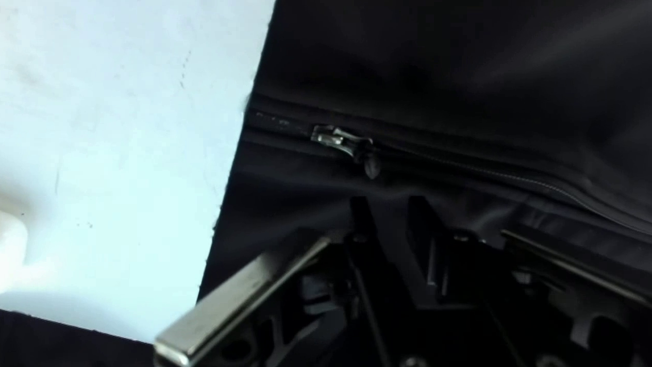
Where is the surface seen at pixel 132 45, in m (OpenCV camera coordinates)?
(-0.074, -0.053, 0.145)

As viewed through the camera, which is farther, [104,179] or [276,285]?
[104,179]

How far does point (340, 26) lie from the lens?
0.489ft

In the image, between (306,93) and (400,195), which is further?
(400,195)

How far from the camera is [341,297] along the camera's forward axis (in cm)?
12.4

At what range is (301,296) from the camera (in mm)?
120

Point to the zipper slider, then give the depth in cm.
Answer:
(341, 139), 17.1 cm

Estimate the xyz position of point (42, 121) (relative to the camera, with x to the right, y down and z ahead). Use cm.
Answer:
(-11.8, -2.6, 15.7)

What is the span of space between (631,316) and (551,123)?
0.102 meters

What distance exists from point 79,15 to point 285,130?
8.7cm

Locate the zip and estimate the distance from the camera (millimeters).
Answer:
(492, 174), 181 millimeters

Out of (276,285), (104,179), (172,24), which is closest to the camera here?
(276,285)

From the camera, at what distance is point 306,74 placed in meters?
0.157

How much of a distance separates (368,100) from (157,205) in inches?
4.24

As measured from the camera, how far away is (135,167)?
0.167 m

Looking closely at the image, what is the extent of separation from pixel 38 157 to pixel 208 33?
0.094 m

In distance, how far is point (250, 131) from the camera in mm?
166

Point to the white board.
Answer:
(126,152)

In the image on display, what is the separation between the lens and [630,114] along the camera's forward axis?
0.170 metres

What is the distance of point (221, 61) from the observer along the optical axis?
5.84 inches
